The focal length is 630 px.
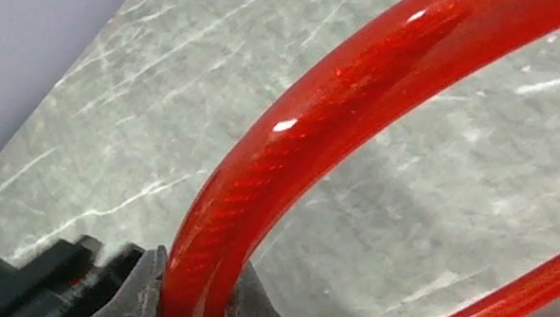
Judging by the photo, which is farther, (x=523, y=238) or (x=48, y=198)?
(x=48, y=198)

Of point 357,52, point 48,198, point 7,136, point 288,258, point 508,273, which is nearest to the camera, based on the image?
point 357,52

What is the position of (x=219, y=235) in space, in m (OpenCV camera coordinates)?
(-0.010, 0.012, 0.100)

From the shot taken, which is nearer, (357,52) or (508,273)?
(357,52)

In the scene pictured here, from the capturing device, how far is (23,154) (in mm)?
526

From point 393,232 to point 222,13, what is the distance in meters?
0.212

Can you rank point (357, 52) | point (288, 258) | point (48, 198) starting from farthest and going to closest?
point (48, 198)
point (288, 258)
point (357, 52)

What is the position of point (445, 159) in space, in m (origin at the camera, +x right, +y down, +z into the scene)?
(0.074, 0.001, 0.291)

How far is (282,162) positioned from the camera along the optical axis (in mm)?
91

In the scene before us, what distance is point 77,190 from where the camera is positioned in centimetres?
45.7

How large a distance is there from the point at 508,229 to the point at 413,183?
4.9 cm

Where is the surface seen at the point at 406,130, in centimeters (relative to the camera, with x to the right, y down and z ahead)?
(6.0, -1.3, 30.9)

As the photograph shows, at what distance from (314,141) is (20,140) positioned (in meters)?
0.508

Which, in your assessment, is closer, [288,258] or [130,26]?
[288,258]

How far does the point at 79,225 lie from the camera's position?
44.0 cm

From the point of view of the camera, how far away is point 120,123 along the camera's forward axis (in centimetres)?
45.6

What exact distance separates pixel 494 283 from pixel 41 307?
0.177 meters

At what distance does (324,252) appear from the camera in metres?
0.309

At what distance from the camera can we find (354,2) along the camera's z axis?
1.184 ft

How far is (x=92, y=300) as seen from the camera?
0.229 metres

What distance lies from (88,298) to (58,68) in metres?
0.373

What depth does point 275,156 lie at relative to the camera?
91 mm

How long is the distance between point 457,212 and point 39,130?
380 millimetres
